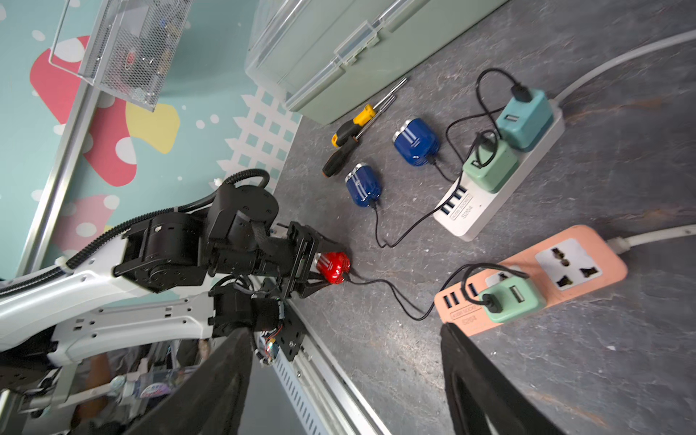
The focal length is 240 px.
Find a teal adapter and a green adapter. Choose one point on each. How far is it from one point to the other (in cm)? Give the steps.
Teal adapter: pixel (525, 120), depth: about 22.5 cm
Green adapter: pixel (489, 175), depth: about 24.3 cm
Offset in the image plane: about 5.1 cm
Depth offset = 24.3 - 22.5 = 1.8 cm
Distance = sqrt(offset in the image plane^2 + depth offset^2) = sqrt(5.1^2 + 1.8^2) = 5.4 cm
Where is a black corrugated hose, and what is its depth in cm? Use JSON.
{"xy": [83, 252], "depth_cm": 27.4}
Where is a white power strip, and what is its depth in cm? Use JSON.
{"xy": [472, 210], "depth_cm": 28.4}
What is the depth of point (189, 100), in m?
0.602
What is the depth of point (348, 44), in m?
0.379
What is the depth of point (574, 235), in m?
0.218
